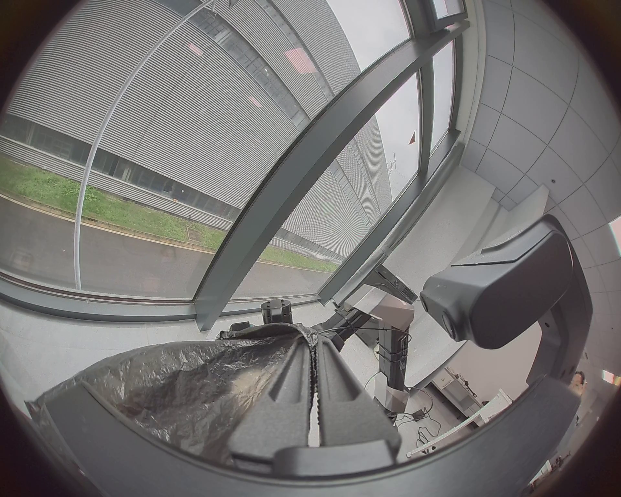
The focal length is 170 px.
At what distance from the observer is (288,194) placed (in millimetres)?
556

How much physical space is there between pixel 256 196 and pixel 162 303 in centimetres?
66.8

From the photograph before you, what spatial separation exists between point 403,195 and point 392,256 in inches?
33.15

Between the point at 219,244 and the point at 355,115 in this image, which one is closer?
the point at 355,115

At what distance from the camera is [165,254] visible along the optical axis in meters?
0.517

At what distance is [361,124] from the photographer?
51.4 centimetres

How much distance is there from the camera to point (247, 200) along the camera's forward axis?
2.064ft

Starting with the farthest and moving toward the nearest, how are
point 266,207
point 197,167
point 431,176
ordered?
point 431,176
point 266,207
point 197,167

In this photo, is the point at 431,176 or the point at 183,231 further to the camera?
the point at 431,176

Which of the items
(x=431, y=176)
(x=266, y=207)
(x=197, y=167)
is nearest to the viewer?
(x=197, y=167)

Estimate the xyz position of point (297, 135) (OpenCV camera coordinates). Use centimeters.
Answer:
(-5.2, -43.6, 56.9)

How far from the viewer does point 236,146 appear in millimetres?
466

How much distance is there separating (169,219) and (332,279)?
183.3 cm

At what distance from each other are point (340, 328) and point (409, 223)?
6.942ft

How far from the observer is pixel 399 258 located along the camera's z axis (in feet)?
7.080

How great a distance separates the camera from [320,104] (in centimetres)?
52.9

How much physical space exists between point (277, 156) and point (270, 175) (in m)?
0.076

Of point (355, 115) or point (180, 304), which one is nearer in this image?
point (355, 115)

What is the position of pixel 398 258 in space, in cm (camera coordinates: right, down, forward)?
(122.6, 12.7, 216.7)

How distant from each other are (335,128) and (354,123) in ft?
0.245

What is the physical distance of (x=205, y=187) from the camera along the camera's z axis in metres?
0.489

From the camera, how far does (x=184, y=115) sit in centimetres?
30.9

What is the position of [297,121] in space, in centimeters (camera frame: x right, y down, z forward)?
(-4.9, -47.4, 53.0)
